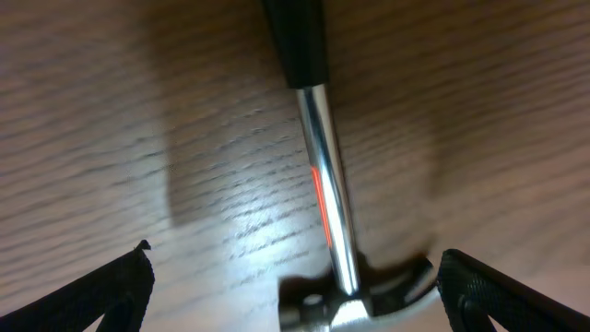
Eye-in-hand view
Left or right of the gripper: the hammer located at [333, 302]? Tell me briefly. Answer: Going by the photo, right.
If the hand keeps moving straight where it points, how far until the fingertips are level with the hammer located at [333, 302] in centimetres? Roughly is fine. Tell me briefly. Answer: Close to 1 cm.
